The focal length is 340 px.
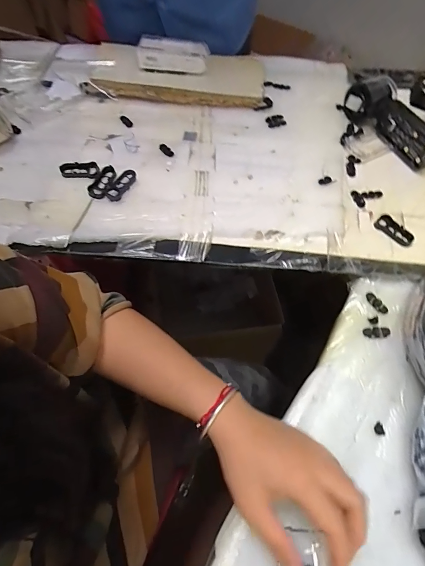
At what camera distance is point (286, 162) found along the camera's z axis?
0.498 metres

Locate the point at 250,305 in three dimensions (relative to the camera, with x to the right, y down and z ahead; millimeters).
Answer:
(132, 77, 1180)

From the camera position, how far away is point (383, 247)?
439 millimetres

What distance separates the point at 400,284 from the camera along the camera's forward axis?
1.365 feet

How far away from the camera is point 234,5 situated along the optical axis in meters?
0.682

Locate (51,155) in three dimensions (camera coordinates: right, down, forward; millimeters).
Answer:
(-228, -181, 488)

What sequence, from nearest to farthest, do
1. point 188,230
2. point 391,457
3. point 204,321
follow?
1. point 391,457
2. point 188,230
3. point 204,321

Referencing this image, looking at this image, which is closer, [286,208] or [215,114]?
[286,208]

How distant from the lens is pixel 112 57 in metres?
0.576

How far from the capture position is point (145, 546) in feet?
1.458

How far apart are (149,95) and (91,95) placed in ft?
0.314

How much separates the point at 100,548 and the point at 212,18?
0.919 meters

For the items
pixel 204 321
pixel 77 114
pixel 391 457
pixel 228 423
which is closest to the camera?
pixel 228 423

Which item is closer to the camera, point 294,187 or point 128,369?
point 128,369

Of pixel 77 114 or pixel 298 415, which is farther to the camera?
pixel 77 114

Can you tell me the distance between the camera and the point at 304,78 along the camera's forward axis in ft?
2.022

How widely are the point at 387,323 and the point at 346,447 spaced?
14.5 cm

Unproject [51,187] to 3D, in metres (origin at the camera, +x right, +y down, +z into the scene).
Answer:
(-0.217, -0.129, 0.465)

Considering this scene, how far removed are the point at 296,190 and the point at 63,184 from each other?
0.318 metres

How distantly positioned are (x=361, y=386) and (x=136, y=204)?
0.345 metres

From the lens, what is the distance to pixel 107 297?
1.232ft

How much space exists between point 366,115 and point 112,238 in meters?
0.434

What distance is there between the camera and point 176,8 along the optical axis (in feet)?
2.297
